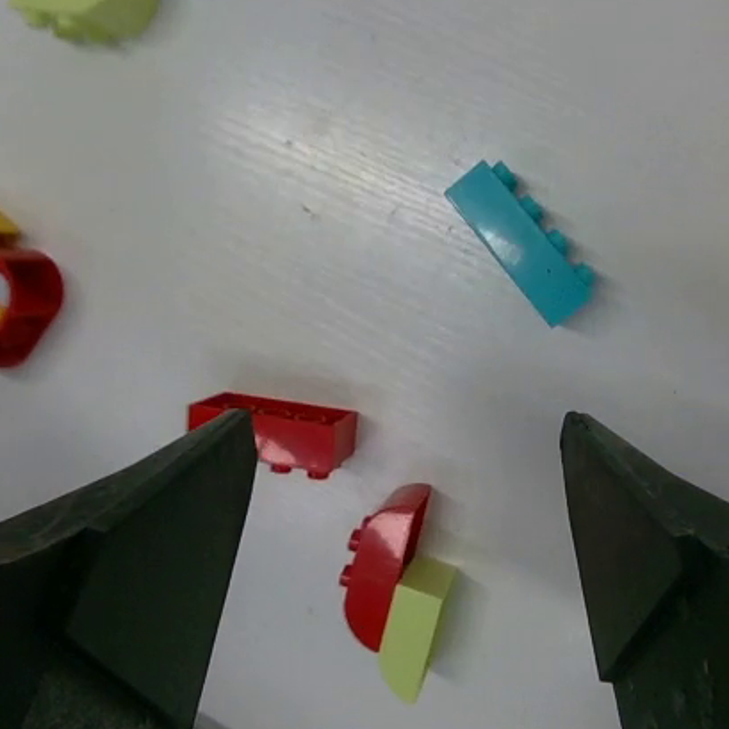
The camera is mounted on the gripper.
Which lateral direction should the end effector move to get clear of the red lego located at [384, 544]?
right

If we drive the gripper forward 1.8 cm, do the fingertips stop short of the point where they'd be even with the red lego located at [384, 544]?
yes

